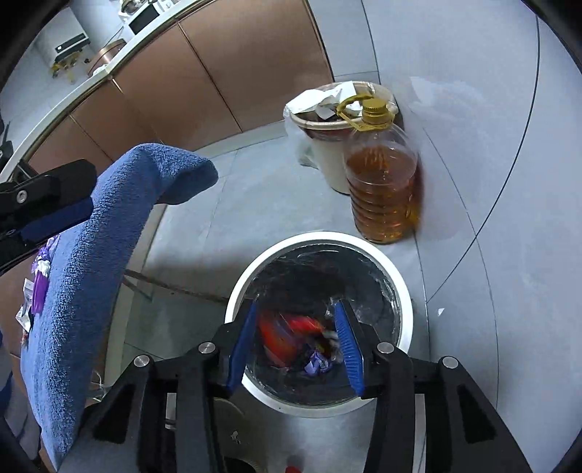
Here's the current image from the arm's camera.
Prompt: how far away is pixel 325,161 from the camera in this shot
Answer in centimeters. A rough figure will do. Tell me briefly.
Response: Along the camera's viewing axis, pixel 325,161 is 58 cm out.

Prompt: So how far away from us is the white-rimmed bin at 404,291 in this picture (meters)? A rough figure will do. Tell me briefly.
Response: The estimated depth of the white-rimmed bin at 404,291 from the camera is 0.24 m.

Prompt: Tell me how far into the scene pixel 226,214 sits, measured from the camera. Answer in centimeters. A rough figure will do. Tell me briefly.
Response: Measured from the camera, pixel 226,214 is 80 cm away.

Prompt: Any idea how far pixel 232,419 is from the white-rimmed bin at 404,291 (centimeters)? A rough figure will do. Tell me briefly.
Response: Measured in 3D, the distance from pixel 232,419 to the white-rimmed bin at 404,291 is 51 cm.

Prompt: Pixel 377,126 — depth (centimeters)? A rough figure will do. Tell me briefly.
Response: The distance between the lens and pixel 377,126 is 32 cm.

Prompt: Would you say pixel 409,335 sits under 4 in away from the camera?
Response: nope

